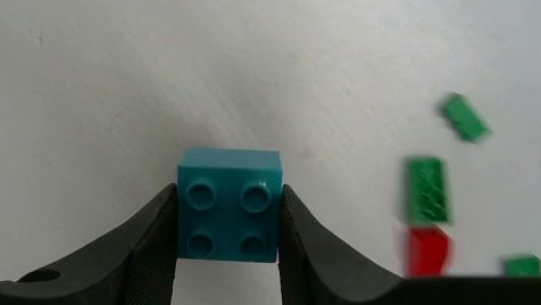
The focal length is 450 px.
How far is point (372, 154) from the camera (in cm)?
22.2
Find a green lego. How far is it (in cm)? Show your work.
Pixel: (427, 207)
Opposite edges: (427, 157), (429, 222)
Size in pixels = √((429 − 427)² + (222 − 157)²) = 65 px
True size ≈ 3.1 cm
Distance = focal length × true size ÷ size in pixels = 450 × 3.1 ÷ 65 = 21.5 cm
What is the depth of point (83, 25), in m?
0.216
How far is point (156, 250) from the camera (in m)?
0.107
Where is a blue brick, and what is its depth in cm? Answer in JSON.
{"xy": [229, 188], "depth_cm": 12.8}
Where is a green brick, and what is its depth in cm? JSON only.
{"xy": [518, 265], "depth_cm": 22.6}
